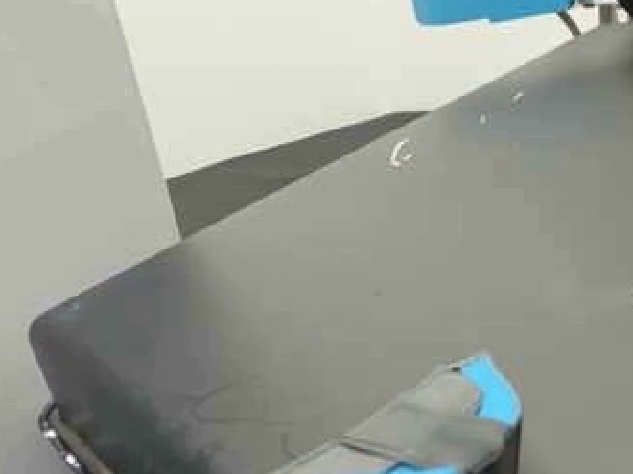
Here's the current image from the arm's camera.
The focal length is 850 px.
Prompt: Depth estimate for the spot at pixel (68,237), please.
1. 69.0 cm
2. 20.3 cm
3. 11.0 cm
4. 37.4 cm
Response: 4

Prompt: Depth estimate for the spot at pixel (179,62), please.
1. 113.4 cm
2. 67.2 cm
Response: 1

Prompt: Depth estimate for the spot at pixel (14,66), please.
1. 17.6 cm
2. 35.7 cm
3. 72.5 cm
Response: 2

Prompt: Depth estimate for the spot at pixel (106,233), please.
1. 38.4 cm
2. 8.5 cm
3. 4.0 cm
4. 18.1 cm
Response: 1

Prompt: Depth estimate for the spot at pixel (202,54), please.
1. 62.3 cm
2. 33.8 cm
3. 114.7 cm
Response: 3

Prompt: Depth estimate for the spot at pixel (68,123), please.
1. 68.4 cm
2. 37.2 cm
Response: 2

